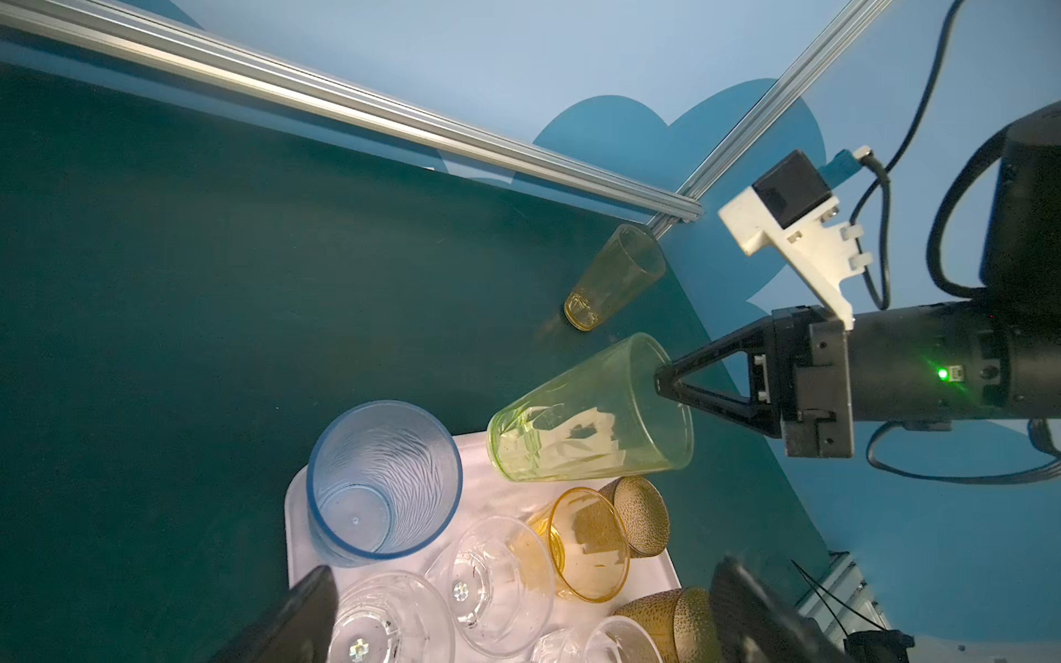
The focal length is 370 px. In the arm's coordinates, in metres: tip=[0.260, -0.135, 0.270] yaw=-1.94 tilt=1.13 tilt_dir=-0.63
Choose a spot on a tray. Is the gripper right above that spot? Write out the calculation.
Tray: pixel (492, 495)
Spot straight below the gripper: (356, 621)
Error right in the picture ≈ 0.107 m
Error up in the picture ≈ 0.100 m
Picture right, in the arm's axes = (cos(yaw), sin(yaw)) = (cos(-1.94), sin(-1.94)) = (-0.361, -0.933)
Picture up, in the arm's axes = (-sin(yaw), cos(yaw)) = (0.933, -0.361)
Move = error right × picture right + error up × picture up = 0.107 × (-0.361, -0.933) + 0.100 × (0.933, -0.361) = (0.055, -0.136) m
New position = tip + move = (0.260, -0.135) + (0.055, -0.136) = (0.315, -0.271) m
Distance to move = √(0.055² + (-0.136)²) = 0.147 m
Lined up (within 0.02 m)? 0.147 ≥ 0.02, so no
